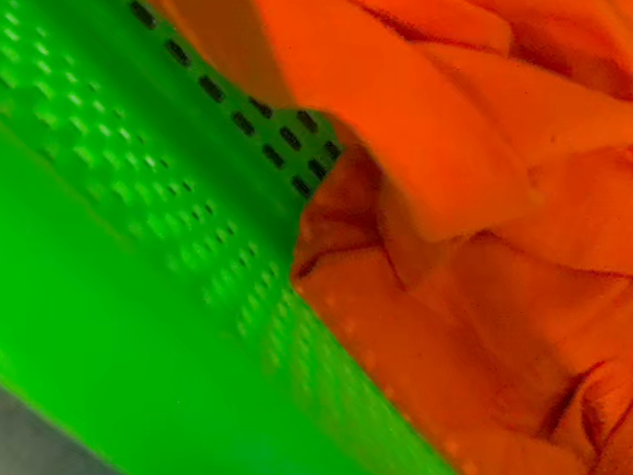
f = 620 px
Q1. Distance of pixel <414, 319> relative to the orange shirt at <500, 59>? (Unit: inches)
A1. 2.3 in

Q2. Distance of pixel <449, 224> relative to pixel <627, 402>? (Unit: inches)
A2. 2.9 in

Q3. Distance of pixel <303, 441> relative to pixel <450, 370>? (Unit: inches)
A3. 2.7 in

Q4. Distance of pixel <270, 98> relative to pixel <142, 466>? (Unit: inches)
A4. 2.5 in

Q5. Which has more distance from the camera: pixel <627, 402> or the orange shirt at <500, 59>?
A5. pixel <627, 402>

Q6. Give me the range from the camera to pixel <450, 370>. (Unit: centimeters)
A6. 14.6 cm

